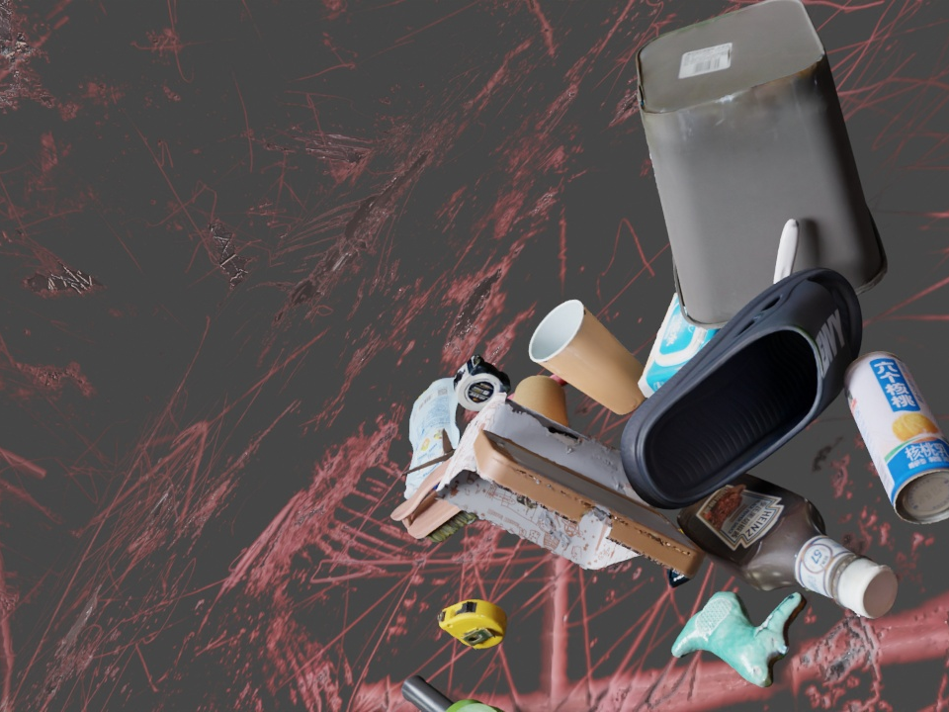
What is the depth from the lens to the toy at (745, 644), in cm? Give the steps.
Edges: (688, 619), (786, 653)
Real size across the line of sight ≈ 7.7 cm
Size in the image = √((786 − 688)² + (653 − 619)²) = 104 px
Focal length ≈ 910 px
Depth = focal length × real size ÷ size in the image = 910 × 7.7 ÷ 104 = 67.4 cm
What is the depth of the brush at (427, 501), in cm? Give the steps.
Edges: (449, 458), (394, 521)
Real size across the line of sight ≈ 10.0 cm
Size in the image = √((449 − 394)² + (521 − 458)²) = 84 px
Depth = focal length × real size ÷ size in the image = 910 × 10.0 ÷ 84 = 108.3 cm
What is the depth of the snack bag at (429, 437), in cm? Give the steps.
Edges: (452, 377), (405, 498)
Real size across the line of sight ≈ 17.8 cm
Size in the image = √((452 − 405)² + (498 − 377)²) = 130 px
Depth = focal length × real size ÷ size in the image = 910 × 17.8 ÷ 130 = 124.6 cm
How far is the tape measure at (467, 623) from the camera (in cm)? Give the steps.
Edges: (438, 623), (507, 623)
Real size across the line of sight ≈ 6.8 cm
Size in the image = 507 − 438 = 69 px
Depth = focal length × real size ÷ size in the image = 910 × 6.8 ÷ 69 = 89.7 cm
